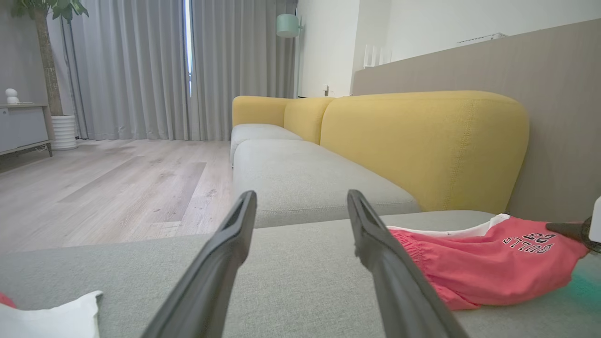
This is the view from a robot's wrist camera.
The straight-line distance between the shorts seen at (493,262) and the yellow sofa backrest seen at (422,140) is fifty-eight centimetres.
The straight-line distance between the spot at pixel (348,37) and the spot at pixel (219,142) is two hundred twenty-seven centimetres.
The straight-line distance between the spot at pixel (192,101) and the spot at pixel (292,203) is three hundred twenty-three centimetres.
The straight-line distance between the spot at pixel (153,31) and the spot at pixel (108,165) is two hundred two centimetres.
Between the shorts seen at (493,262) and the spot at pixel (192,101), the one that lies farther from the camera is the spot at pixel (192,101).
The yellow sofa backrest seen at (422,140) has a depth from the camera of seventy-six centimetres.
Comparing the spot at pixel (153,31) with the spot at pixel (348,37), the nearer to the camera is the spot at pixel (348,37).
